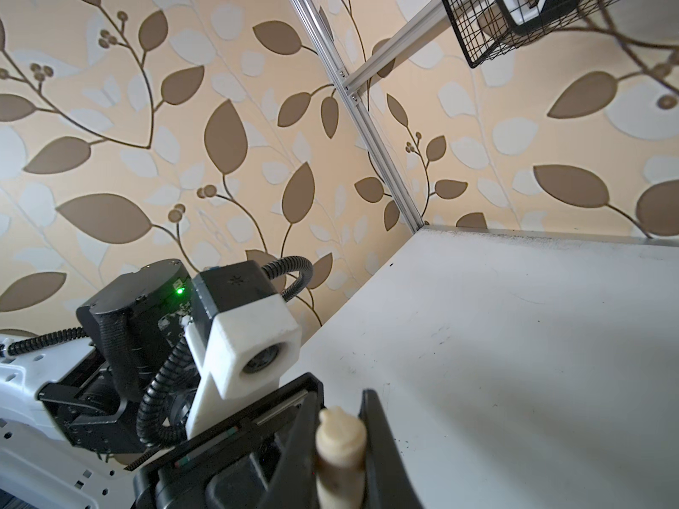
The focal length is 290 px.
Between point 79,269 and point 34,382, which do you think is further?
point 79,269

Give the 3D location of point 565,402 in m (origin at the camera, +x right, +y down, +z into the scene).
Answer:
(0.253, 0.155, 0.325)

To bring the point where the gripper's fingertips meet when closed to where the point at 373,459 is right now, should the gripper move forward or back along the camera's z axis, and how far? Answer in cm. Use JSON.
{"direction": "back", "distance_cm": 3.1}

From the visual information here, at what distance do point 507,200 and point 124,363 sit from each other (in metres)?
0.658

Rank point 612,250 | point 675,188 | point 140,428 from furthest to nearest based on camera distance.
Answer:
point 612,250 > point 675,188 > point 140,428

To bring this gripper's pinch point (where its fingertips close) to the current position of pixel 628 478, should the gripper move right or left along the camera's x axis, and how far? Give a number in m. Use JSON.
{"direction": "right", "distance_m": 0.257}

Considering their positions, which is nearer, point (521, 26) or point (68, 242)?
point (521, 26)

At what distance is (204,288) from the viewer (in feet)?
0.398

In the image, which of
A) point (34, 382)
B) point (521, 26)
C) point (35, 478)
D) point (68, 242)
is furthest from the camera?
point (68, 242)

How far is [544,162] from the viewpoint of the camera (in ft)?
1.591

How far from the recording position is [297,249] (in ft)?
2.507

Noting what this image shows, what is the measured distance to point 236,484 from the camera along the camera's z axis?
129 millimetres

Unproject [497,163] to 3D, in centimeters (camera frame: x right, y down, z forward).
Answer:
(31.0, -16.9, 55.6)

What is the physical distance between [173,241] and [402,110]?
598mm

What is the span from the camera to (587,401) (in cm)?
31.5

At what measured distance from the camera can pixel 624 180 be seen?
41.3cm

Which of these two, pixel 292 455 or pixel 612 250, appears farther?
pixel 612 250

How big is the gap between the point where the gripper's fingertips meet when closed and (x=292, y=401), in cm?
9.5

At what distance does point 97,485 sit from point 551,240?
2.466 ft

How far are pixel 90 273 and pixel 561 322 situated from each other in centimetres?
83.9

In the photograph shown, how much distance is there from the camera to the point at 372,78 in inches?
26.50

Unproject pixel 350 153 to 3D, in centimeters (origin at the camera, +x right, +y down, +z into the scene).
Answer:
(3.2, -26.8, 79.6)

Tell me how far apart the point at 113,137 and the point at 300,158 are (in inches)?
15.51

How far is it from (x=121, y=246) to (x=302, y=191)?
419 mm

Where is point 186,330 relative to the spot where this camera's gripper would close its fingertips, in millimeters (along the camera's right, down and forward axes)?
(-73, -14, 44)

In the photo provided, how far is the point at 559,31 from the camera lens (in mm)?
367

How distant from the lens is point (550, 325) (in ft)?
1.316
